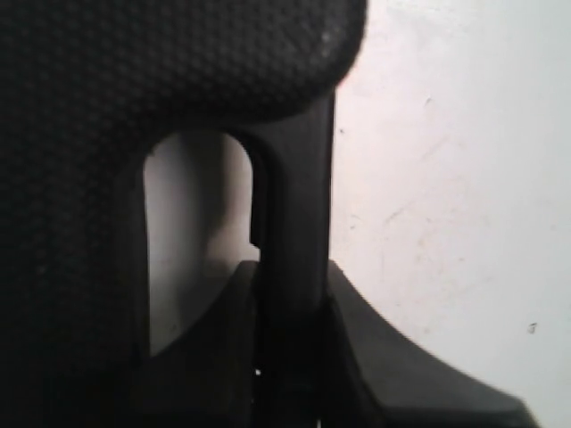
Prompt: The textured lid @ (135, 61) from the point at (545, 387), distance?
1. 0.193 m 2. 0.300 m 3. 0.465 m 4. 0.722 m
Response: 1. 0.193 m

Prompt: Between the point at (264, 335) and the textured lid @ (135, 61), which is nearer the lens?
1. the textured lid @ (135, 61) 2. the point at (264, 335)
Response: 1. the textured lid @ (135, 61)

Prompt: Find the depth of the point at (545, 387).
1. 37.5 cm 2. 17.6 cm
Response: 2. 17.6 cm

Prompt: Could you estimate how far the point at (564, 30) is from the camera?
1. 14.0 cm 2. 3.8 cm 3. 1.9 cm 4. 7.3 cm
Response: 1. 14.0 cm

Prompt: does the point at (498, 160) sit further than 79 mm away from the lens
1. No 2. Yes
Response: 2. Yes

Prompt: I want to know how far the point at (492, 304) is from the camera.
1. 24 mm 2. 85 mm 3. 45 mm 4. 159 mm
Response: 4. 159 mm

